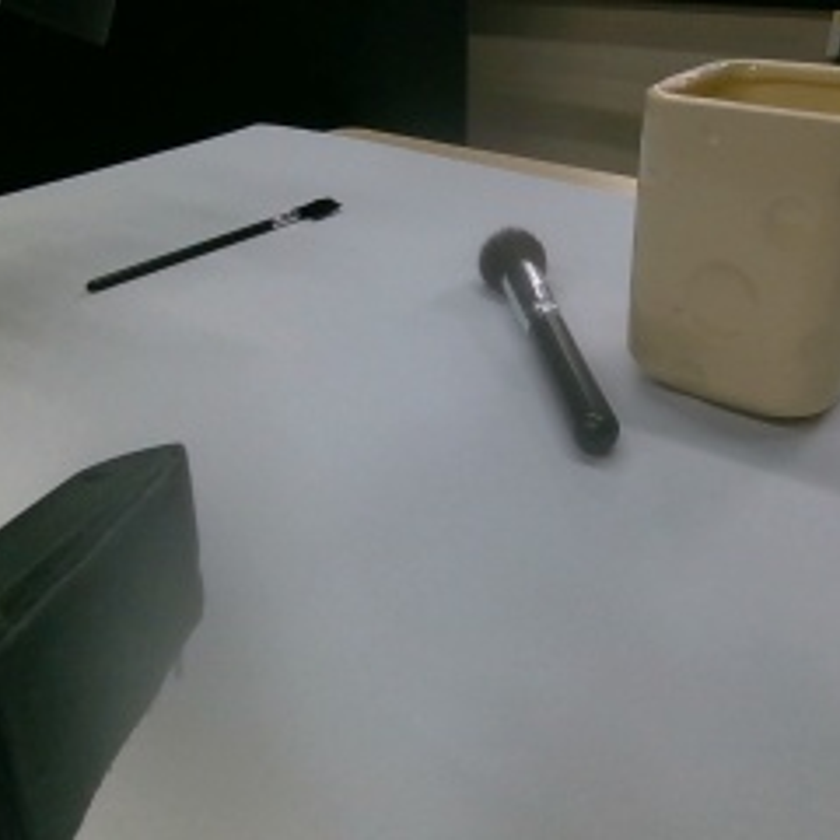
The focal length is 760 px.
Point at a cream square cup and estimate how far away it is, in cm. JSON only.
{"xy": [778, 138], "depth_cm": 22.5}
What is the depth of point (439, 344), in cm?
33.6
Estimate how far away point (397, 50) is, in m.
1.282
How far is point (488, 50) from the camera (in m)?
1.720
